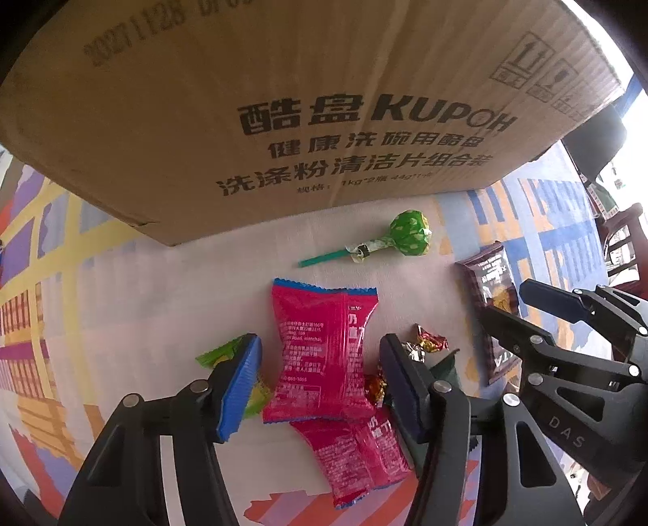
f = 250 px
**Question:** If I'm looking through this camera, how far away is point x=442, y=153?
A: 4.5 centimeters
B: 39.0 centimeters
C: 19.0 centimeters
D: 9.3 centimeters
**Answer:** D

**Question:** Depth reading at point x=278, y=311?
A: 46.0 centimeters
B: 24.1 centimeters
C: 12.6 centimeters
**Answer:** C

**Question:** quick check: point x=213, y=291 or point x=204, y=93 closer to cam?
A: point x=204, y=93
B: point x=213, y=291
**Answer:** A

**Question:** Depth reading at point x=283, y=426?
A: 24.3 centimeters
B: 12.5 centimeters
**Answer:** B

